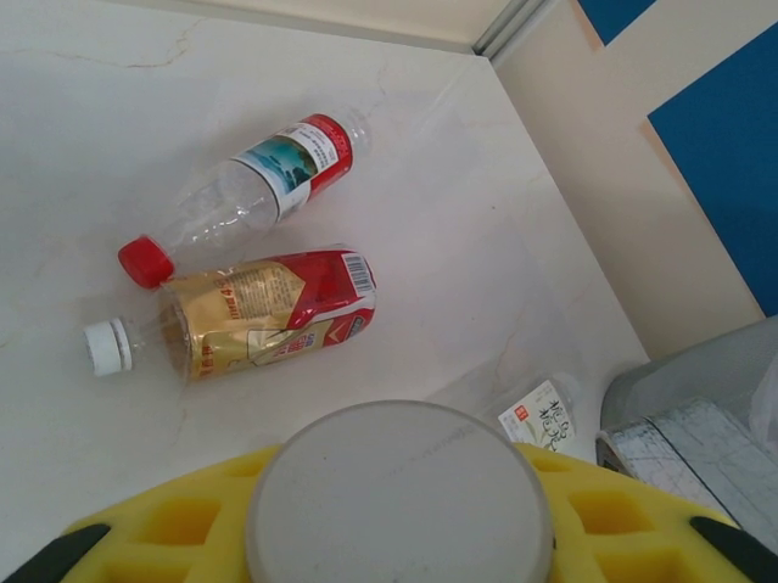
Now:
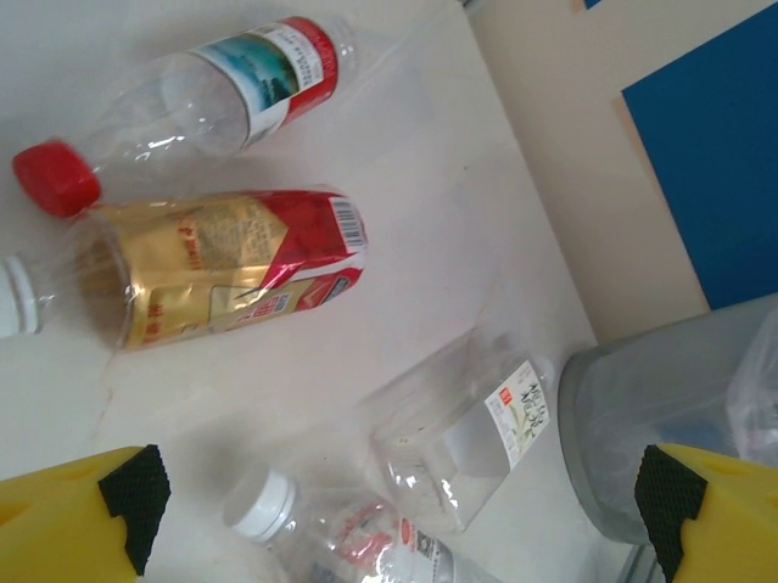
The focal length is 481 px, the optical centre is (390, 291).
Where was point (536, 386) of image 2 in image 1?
[557, 404]
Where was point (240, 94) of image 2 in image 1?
[269, 184]
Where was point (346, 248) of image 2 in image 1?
[356, 293]
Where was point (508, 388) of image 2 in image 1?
[524, 406]
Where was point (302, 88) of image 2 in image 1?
[320, 170]
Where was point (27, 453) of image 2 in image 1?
[130, 454]
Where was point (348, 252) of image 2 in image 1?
[358, 296]
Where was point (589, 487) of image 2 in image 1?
hidden
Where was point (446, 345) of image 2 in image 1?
[473, 369]
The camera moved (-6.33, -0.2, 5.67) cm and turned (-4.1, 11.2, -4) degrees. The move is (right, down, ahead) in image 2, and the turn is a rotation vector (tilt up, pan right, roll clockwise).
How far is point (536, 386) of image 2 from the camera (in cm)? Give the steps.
Same point in image 1: (557, 404)
Lens distortion: small
Corrected for the turn = (557, 404) rotated by (4.1, -11.2, 4) degrees = (449, 371)
Parallax in x = 449 − 536 = -87 px
Pixels from centre = 449 − 390 = 59 px
Depth = (focal length × move right − pixels from centre × move ahead) / parallax = (481 × (-6.33) − 59 × 5.67) / (-87) = (-3044.73 − 334.53) / (-87) = -3379.26 / (-87) = 38.8 cm
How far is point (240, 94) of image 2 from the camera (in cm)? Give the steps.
Same point in image 1: (269, 184)
Lens distortion: small
Corrected for the turn = (269, 184) rotated by (4.1, -11.2, 4) degrees = (169, 125)
Parallax in x = 169 − 240 = -71 px
Pixels from centre = 169 − 390 = -221 px
Depth = (focal length × move right − pixels from centre × move ahead) / parallax = (481 × (-6.33) − (-221) × 5.67) / (-71) = (-3044.73 − (-1253.07)) / (-71) = -1791.66 / (-71) = 25.2 cm
